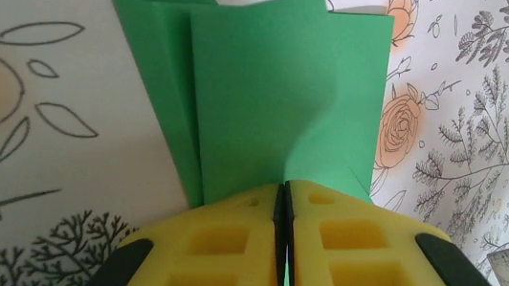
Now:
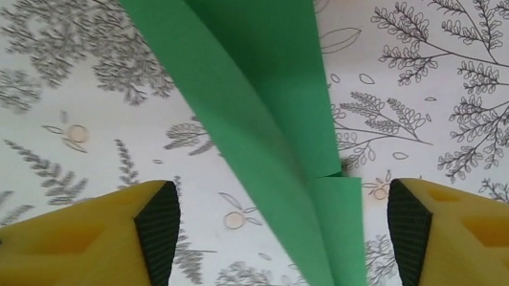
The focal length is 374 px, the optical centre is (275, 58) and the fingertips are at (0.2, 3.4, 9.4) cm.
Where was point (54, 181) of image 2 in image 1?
out of view
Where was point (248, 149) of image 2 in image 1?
out of view
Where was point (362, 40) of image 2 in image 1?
[405, 199]
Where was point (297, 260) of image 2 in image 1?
out of view
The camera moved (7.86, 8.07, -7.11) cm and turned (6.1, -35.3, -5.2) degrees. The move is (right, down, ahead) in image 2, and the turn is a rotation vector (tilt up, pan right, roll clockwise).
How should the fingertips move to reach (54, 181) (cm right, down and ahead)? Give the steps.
Same point in image 1: out of view, so can't triangulate
Depth ≈ 15.1 cm
Right of the camera ≈ -9.1 cm
Down from the camera ≈ 5.0 cm
From the fingertips = (right, down, depth) - fingertips = (-9.1, 5.0, 15.1) - (0.2, 3.4, 9.4) = (-9.3, 1.6, 5.7) cm
Would closing now pinch that exact spot? no
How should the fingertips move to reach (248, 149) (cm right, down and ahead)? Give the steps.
Same point in image 1: out of view, so can't triangulate
Depth ≈ 14.2 cm
Right of the camera = (x - centre x) · depth / focal length = (248 - 275) · 14.2 / 374 = -1.0 cm
Down from the camera = (y - centre y) · depth / focal length = (149 - 58) · 14.2 / 374 = 3.5 cm
From the fingertips = (right, down, depth) - fingertips = (-1.0, 3.5, 14.2) - (0.2, 3.4, 9.4) = (-1.2, 0.1, 4.8) cm
Would closing now pinch that exact spot? no
